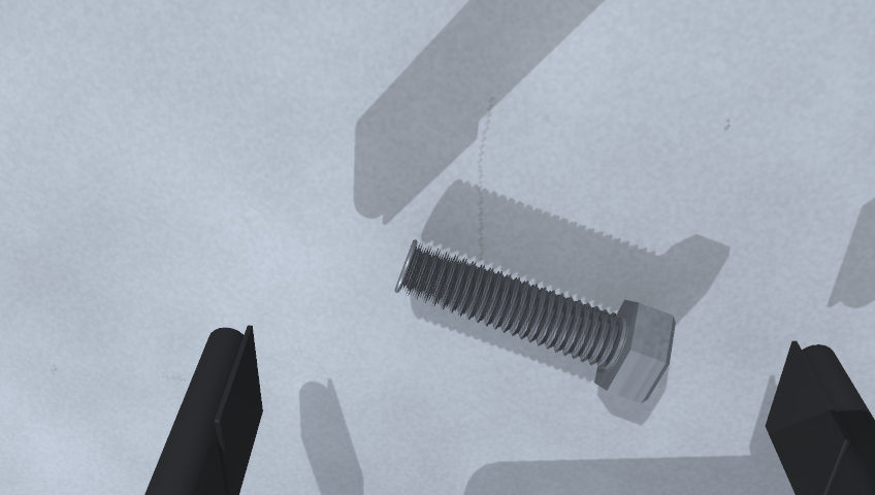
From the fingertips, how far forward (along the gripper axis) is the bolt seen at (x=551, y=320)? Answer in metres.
approximately 0.008 m

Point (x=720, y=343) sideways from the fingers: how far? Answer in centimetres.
3.0 cm to the right

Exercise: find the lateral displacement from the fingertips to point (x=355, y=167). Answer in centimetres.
2.2 cm to the left

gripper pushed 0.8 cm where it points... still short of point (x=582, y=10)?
yes

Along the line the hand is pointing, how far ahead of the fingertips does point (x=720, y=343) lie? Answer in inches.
approximately 0.5 in

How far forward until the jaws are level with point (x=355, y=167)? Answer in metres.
approximately 0.021 m

